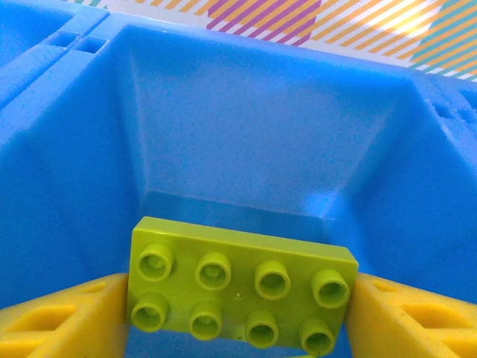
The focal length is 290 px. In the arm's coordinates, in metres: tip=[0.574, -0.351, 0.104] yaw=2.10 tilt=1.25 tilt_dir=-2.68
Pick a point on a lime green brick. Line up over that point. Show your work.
Lime green brick: pixel (238, 287)
Spot straight below the gripper: (236, 290)
Offset right in the picture: about -0.001 m
Offset up in the picture: about -0.004 m
Picture right, in the arm's axes = (cos(yaw), sin(yaw)) = (cos(2.10), sin(2.10)) = (-0.505, 0.863)
Picture up, in the arm's axes = (-sin(yaw), cos(yaw)) = (-0.863, -0.505)
Move = offset right * picture right + offset up * picture up = -0.001 * (-0.505, 0.863) + (-0.004) * (-0.863, -0.505) = (0.004, 0.001) m
Target = tip + move = (0.574, -0.351) + (0.004, 0.001) = (0.578, -0.350) m
Length of the move = sqrt(0.004^2 + 0.001^2) = 0.004 m
Lined up before moving (within 0.02 m)? 0.004 < 0.02, so yes
